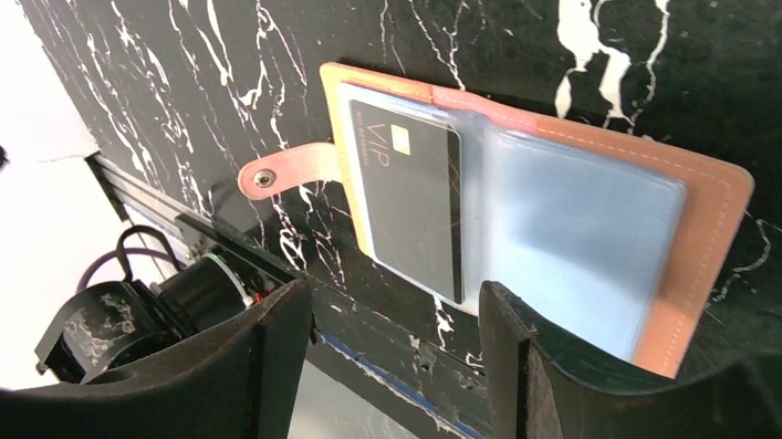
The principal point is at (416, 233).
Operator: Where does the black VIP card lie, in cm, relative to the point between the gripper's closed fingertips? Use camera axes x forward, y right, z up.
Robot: [3.1, 0.4, 5.0]
